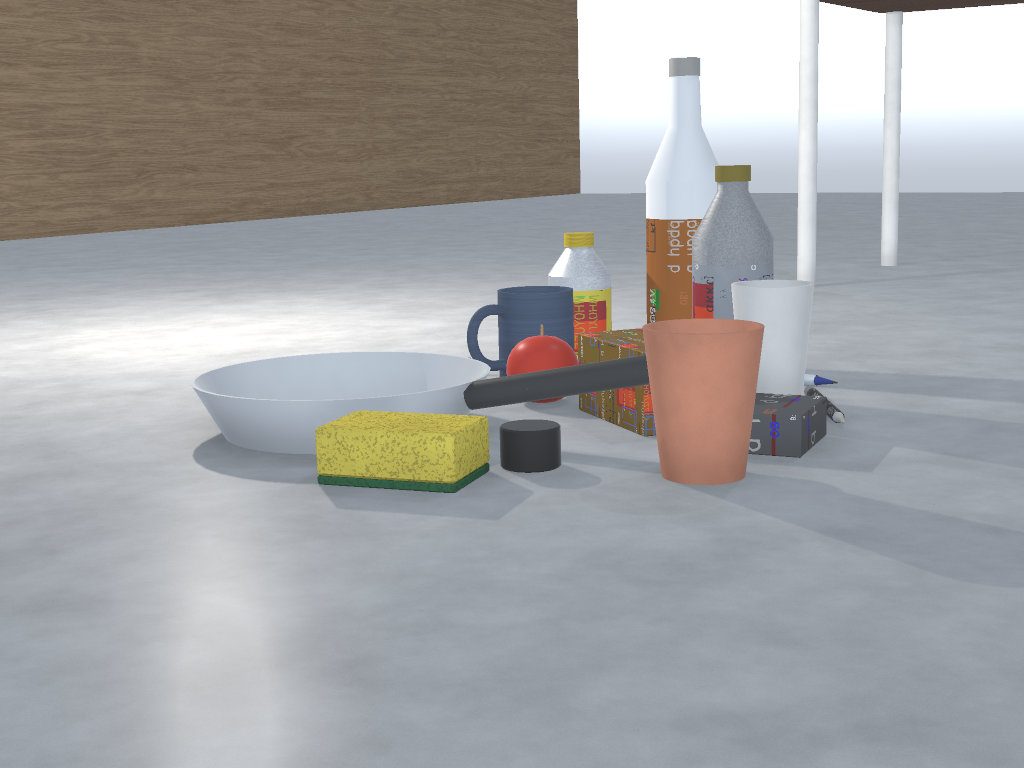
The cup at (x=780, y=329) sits 106.8 cm from the camera.
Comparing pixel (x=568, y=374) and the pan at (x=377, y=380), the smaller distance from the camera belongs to pixel (x=568, y=374).
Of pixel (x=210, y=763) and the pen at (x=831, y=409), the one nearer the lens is pixel (x=210, y=763).
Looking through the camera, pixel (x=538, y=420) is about 97.6 cm away.
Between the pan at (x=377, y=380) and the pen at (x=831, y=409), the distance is 39.3 cm.
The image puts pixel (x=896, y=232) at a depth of 238.2 cm.
